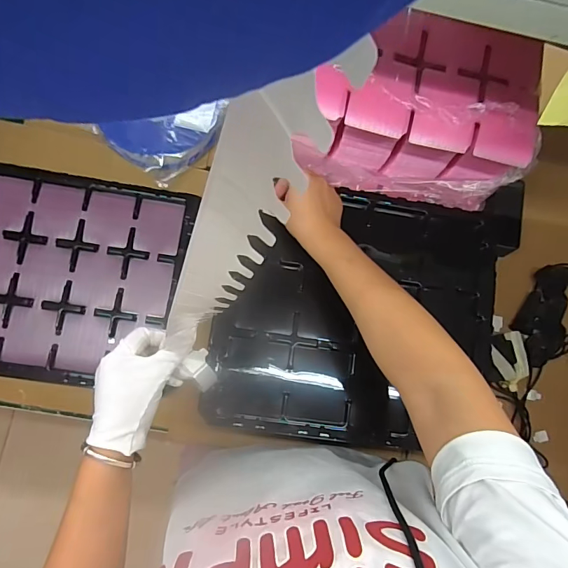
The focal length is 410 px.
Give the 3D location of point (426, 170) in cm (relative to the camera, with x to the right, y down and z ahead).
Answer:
(20.9, -16.0, 59.8)

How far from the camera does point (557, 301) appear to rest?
2.243 ft

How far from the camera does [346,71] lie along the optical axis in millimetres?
509

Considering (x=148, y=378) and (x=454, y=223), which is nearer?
(x=148, y=378)

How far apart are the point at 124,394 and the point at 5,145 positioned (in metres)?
0.547

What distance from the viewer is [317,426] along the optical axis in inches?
19.47

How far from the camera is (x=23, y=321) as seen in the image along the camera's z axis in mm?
665

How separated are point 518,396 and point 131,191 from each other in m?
0.731

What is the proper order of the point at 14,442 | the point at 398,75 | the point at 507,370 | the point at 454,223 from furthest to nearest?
1. the point at 14,442
2. the point at 507,370
3. the point at 454,223
4. the point at 398,75

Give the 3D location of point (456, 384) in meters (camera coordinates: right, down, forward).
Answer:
(0.147, 0.086, 0.328)

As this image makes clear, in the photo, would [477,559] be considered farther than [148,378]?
No

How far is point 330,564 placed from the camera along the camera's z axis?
24.0 centimetres

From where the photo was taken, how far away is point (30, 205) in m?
0.705

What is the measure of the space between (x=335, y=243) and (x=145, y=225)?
0.382m

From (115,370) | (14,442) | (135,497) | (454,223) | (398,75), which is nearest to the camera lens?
(115,370)

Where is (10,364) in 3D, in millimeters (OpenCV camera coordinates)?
(-417, 129, 648)

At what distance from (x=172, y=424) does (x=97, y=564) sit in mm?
293

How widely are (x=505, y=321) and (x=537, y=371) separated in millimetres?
100

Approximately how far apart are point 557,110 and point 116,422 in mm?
506

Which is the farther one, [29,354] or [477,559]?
[29,354]

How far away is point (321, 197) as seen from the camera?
495 mm

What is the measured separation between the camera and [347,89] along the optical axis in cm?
51.1

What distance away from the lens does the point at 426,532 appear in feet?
0.897
